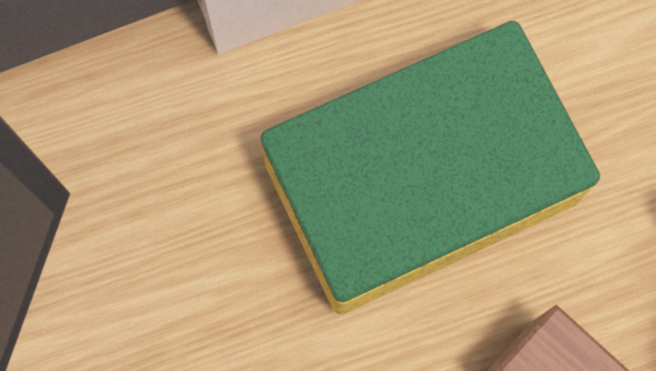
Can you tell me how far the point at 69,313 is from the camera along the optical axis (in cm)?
44.8

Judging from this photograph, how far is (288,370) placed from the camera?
0.444 metres

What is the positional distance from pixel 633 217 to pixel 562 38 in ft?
0.252

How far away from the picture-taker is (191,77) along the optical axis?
1.542 feet

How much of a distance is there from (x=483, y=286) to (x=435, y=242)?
0.155 ft

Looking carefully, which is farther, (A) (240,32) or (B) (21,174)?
(A) (240,32)

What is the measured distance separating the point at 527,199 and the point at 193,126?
0.134 m

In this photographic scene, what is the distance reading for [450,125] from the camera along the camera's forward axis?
42.4 centimetres

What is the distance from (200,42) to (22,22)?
77mm

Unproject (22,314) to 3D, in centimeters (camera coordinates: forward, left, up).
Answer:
(34.9, 8.9, -3.8)

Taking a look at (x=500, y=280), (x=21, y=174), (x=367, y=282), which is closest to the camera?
(x=21, y=174)

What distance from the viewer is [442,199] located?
1.370 feet

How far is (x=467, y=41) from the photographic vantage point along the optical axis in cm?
43.1

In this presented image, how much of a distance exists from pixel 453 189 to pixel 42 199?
0.149 m

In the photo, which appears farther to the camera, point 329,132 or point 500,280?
point 500,280

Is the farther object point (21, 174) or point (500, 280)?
point (500, 280)

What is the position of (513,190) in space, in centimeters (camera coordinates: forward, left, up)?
(41.9, -6.5, -0.2)

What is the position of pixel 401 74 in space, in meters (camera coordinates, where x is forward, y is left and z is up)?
(0.428, -0.026, 0.040)

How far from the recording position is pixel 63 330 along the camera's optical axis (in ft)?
1.466

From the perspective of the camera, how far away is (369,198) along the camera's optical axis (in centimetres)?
41.8

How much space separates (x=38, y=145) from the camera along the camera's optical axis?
463mm

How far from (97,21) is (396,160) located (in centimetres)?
12.5

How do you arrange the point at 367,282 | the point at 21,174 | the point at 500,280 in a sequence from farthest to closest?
the point at 500,280, the point at 367,282, the point at 21,174
